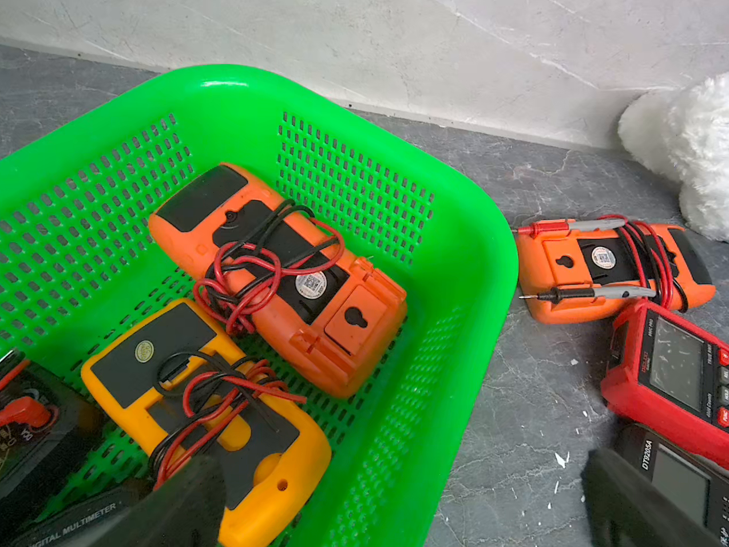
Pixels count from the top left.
Prompt: pointing line of jaws within 3 cm of the orange meter at (283, 284)
Return a boolean.
Response: False

Prompt: Can you tell how far the orange meter at (283, 284) is from the camera? Report lengths in cm.
Response: Close to 24.4 cm.

Prompt: Is the target, the yellow meter at (212, 409), left or right of where the fingers are?
Response: From what I can see, left.

Prompt: In the direction the gripper is pointing, how far off is the yellow meter at (212, 409)? Report lengths in cm.
Response: Close to 8.4 cm.

